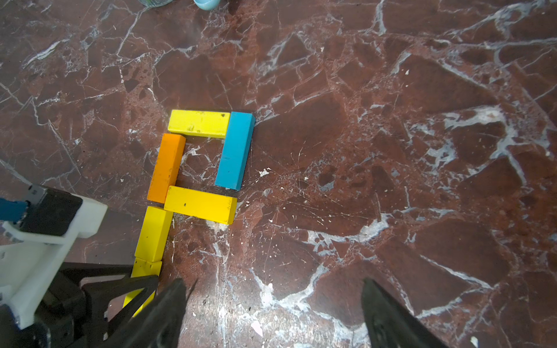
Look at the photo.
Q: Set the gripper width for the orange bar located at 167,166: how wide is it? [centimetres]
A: approximately 3.2 centimetres
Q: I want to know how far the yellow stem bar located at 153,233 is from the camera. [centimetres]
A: approximately 24.6 centimetres
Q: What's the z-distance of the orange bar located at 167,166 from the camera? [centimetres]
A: approximately 26.0 centimetres
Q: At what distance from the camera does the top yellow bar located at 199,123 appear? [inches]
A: approximately 10.3 inches
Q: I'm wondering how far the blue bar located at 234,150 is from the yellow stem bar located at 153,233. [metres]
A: approximately 0.141 metres
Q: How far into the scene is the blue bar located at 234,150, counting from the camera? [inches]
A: approximately 9.5 inches
